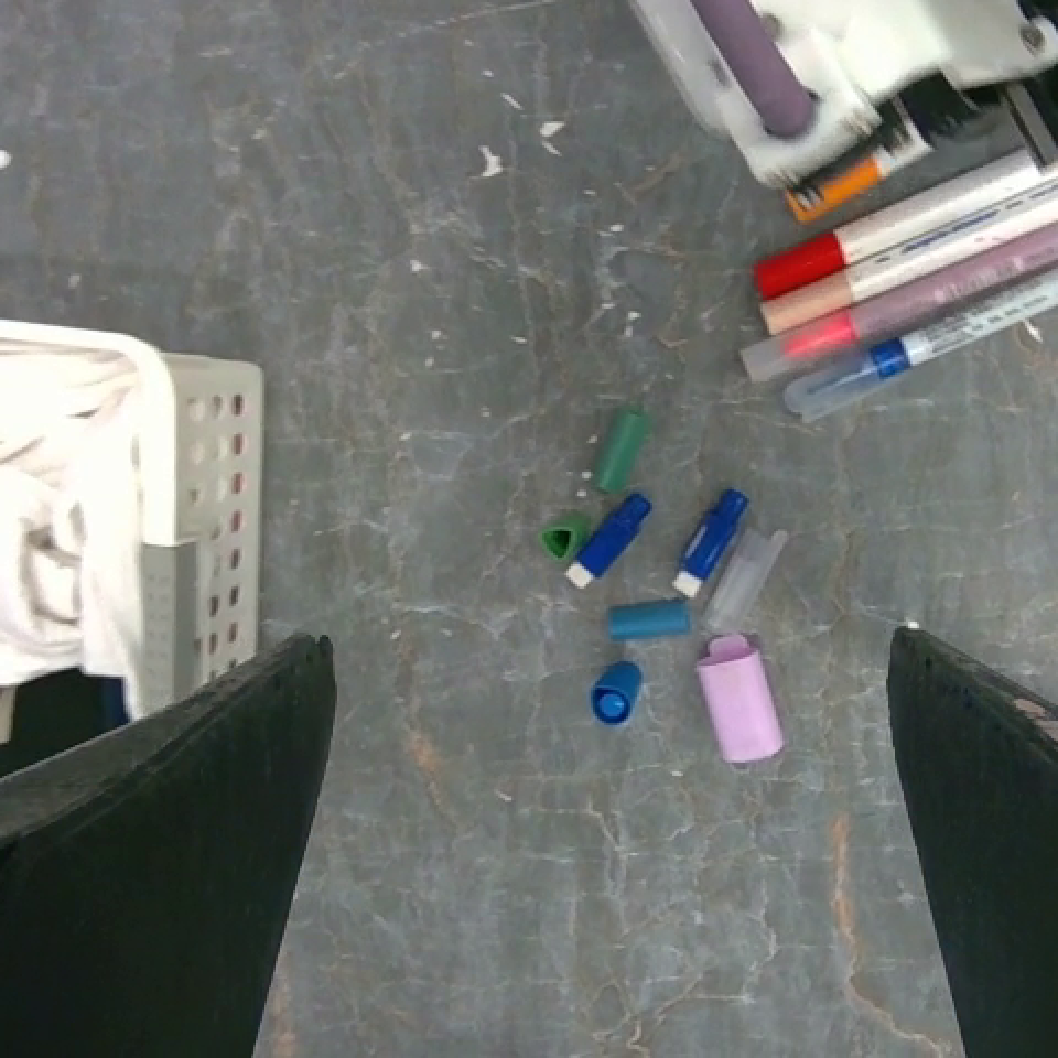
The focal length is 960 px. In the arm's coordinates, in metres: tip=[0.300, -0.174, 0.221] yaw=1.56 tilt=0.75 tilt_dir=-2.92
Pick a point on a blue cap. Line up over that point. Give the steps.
Blue cap: pixel (620, 684)
Spot straight below the gripper: (728, 500)
Offset right in the picture ≈ -0.037 m
Offset up in the picture ≈ -0.066 m
Picture right, in the arm's axes = (cos(yaw), sin(yaw)) = (cos(1.56), sin(1.56)) = (0.011, 1.000)
Picture up, in the arm's axes = (-sin(yaw), cos(yaw)) = (-1.000, 0.011)
Move = offset right · picture right + offset up · picture up = -0.037 · (0.011, 1.000) + (-0.066) · (-1.000, 0.011) = (0.066, -0.038) m
Goal = tip + move = (0.300, -0.174) + (0.066, -0.038) = (0.366, -0.212) m
Length of the move = √(0.066² + (-0.038)²) = 0.076 m
Already lined up (within 0.02 m)? 0.076 ≥ 0.02, so no
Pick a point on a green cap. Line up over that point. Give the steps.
Green cap: pixel (620, 450)
Spot straight below the gripper: (728, 500)
Offset right in the picture ≈ -0.039 m
Offset up in the picture ≈ 0.018 m
Picture right, in the arm's axes = (cos(yaw), sin(yaw)) = (cos(1.56), sin(1.56)) = (0.011, 1.000)
Picture up, in the arm's axes = (-sin(yaw), cos(yaw)) = (-1.000, 0.011)
Move = offset right · picture right + offset up · picture up = -0.039 · (0.011, 1.000) + 0.018 · (-1.000, 0.011) = (-0.018, -0.039) m
Goal = tip + move = (0.300, -0.174) + (-0.018, -0.039) = (0.282, -0.213) m
Length of the move = √((-0.018)² + (-0.039)²) = 0.043 m
Already lined up (within 0.02 m)? 0.043 ≥ 0.02, so no
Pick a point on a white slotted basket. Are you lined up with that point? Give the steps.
White slotted basket: pixel (197, 435)
Spot straight below the gripper: (728, 500)
Offset right in the picture ≈ -0.176 m
Offset up in the picture ≈ 0.024 m
Picture right, in the arm's axes = (cos(yaw), sin(yaw)) = (cos(1.56), sin(1.56)) = (0.011, 1.000)
Picture up, in the arm's axes = (-sin(yaw), cos(yaw)) = (-1.000, 0.011)
Move = offset right · picture right + offset up · picture up = -0.176 · (0.011, 1.000) + 0.024 · (-1.000, 0.011) = (-0.026, -0.176) m
Goal = tip + move = (0.300, -0.174) + (-0.026, -0.176) = (0.274, -0.350) m
Length of the move = √((-0.026)² + (-0.176)²) = 0.178 m
Lined up (within 0.02 m)? 0.178 ≥ 0.02, so no
